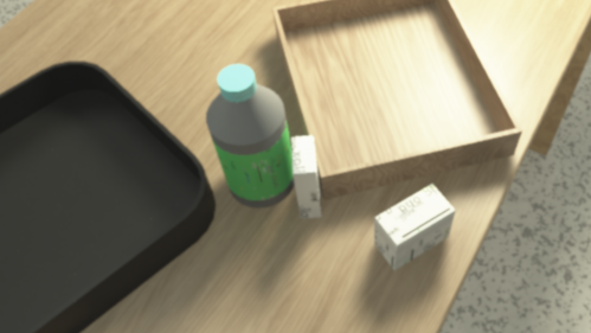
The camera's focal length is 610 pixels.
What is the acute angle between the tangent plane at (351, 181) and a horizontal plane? About 90 degrees
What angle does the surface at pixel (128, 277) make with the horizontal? About 90 degrees
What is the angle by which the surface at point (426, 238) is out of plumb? About 0 degrees
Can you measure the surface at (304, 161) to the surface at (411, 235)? About 11 centimetres
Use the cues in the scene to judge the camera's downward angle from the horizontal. About 54 degrees
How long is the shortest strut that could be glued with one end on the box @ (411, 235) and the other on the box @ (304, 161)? About 6 centimetres
